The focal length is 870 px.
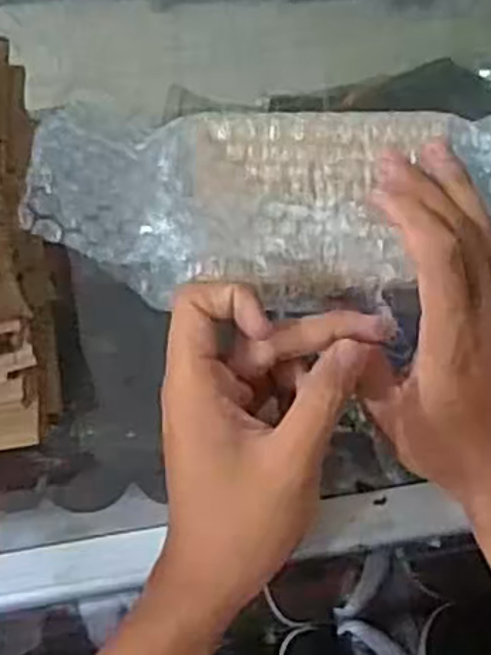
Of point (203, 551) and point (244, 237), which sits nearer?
point (203, 551)

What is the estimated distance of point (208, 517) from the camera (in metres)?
0.37

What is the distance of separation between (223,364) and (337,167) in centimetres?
11.8

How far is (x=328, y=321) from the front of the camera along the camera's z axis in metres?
0.39

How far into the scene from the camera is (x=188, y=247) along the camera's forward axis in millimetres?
388

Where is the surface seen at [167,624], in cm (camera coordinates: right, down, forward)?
(-3.4, 12.9, 37.2)

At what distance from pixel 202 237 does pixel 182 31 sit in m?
2.00

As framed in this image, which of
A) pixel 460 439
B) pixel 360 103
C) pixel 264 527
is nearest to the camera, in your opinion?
pixel 264 527

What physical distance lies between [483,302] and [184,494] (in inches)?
6.40

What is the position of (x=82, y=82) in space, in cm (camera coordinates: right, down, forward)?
(-42.2, -63.7, 236.0)

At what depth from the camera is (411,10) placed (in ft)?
6.77

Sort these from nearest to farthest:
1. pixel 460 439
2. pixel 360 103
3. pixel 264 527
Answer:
1. pixel 264 527
2. pixel 460 439
3. pixel 360 103

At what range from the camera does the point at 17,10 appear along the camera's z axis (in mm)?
2243

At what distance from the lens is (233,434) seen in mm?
373

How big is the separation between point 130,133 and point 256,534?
21.4 cm

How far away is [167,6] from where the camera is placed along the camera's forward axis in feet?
7.29

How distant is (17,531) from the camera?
618 mm

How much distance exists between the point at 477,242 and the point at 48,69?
7.000 feet

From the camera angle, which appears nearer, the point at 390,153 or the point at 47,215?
the point at 47,215

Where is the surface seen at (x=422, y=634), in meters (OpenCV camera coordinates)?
(0.235, 0.407, 1.116)

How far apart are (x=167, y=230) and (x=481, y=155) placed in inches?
6.37

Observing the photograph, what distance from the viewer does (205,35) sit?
2.27 m

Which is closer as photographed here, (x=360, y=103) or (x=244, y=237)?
(x=244, y=237)
